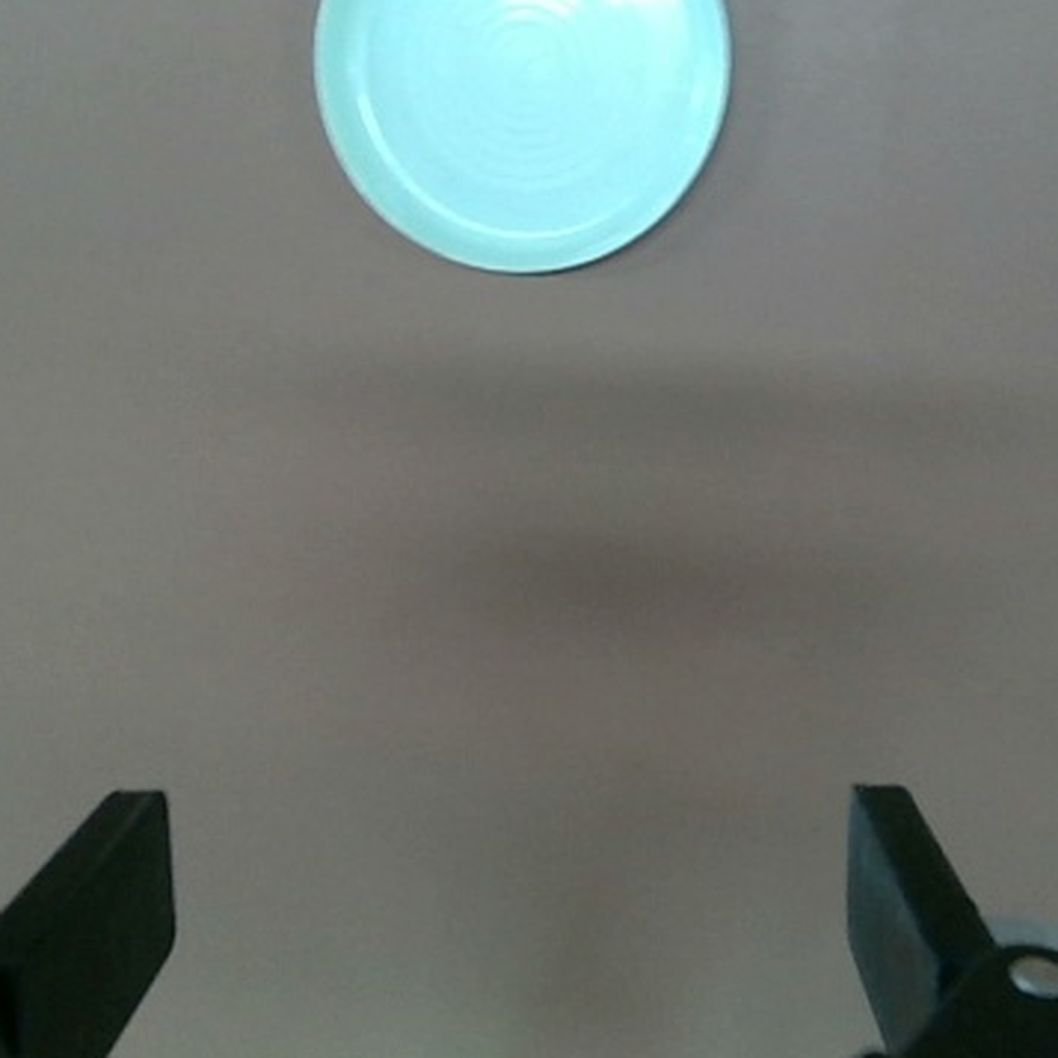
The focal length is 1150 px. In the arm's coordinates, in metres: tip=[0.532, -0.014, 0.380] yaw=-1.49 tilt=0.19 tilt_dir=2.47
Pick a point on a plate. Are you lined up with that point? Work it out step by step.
Plate: pixel (526, 54)
Going straight down, the gripper lands at: (671, 322)
Error right in the picture ≈ -0.065 m
Error up in the picture ≈ 0.123 m
Picture right, in the arm's axes = (cos(yaw), sin(yaw)) = (cos(-1.49), sin(-1.49)) = (0.081, -0.997)
Picture up, in the arm's axes = (-sin(yaw), cos(yaw)) = (0.997, 0.081)
Move = error right · picture right + error up · picture up = -0.065 · (0.081, -0.997) + 0.123 · (0.997, 0.081) = (0.117, 0.075) m
Target = tip + move = (0.532, -0.014) + (0.117, 0.075) = (0.649, 0.061) m
Distance to move = √(0.117² + 0.075²) = 0.139 m
Lined up (within 0.02 m)? 0.139 ≥ 0.02, so no
